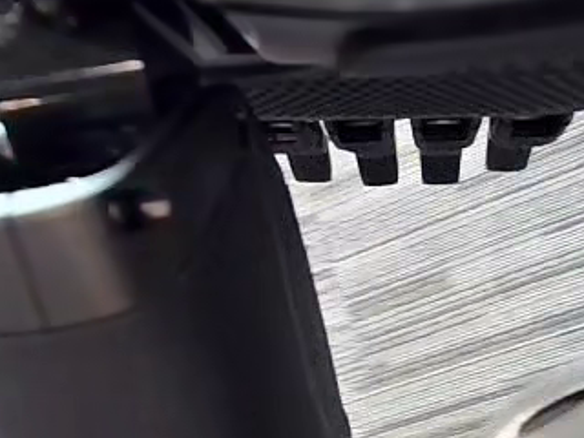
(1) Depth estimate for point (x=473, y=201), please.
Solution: 549 mm.
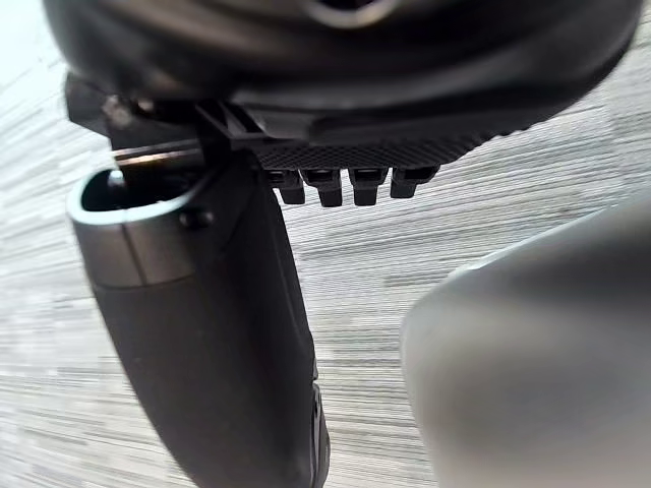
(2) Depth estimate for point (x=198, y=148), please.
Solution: 45 mm.
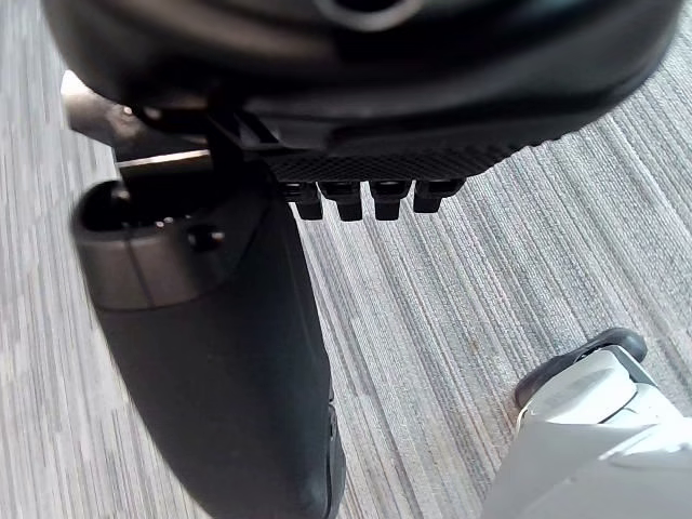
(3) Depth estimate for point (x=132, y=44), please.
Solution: 41 mm.
